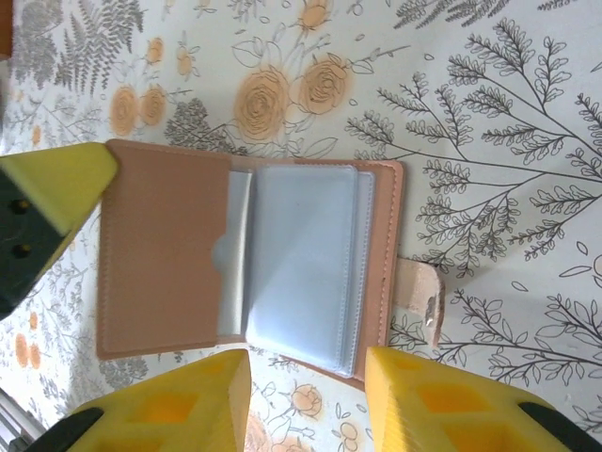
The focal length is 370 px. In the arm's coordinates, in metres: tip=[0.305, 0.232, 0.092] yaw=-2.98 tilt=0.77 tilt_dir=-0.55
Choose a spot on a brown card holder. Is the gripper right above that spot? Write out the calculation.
Brown card holder: pixel (166, 198)
Where the gripper would land: (416, 312)
Gap right in the image ≈ -0.102 m
Gap up in the image ≈ 0.053 m
Image right, in the arm's axes = (cos(yaw), sin(yaw)) = (cos(-2.98), sin(-2.98)) = (-0.987, -0.161)
Image up, in the arm's axes = (-sin(yaw), cos(yaw)) = (0.161, -0.987)
Move = gap right * image right + gap up * image up = -0.102 * (-0.987, -0.161) + 0.053 * (0.161, -0.987) = (0.109, -0.036) m
Goal = tip + move = (0.305, 0.232) + (0.109, -0.036) = (0.414, 0.196) m
Length of the move = sqrt(0.109^2 + (-0.036)^2) = 0.115 m
Lined up (within 0.02 m)? 0.115 >= 0.02, so no
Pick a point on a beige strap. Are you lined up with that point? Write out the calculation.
Beige strap: pixel (419, 294)
Where the gripper would land: (416, 312)
Gap right in the image ≈ 0.001 m
Gap up in the image ≈ 0.008 m
Image right, in the arm's axes = (cos(yaw), sin(yaw)) = (cos(-2.98), sin(-2.98)) = (-0.987, -0.161)
Image up, in the arm's axes = (-sin(yaw), cos(yaw)) = (0.161, -0.987)
Move = gap right * image right + gap up * image up = 0.001 * (-0.987, -0.161) + 0.008 * (0.161, -0.987) = (0.000, -0.008) m
Goal = tip + move = (0.305, 0.232) + (0.000, -0.008) = (0.305, 0.224) m
Length of the move = sqrt(0.000^2 + (-0.008)^2) = 0.008 m
Lined up (within 0.02 m)? 0.008 < 0.02, so yes
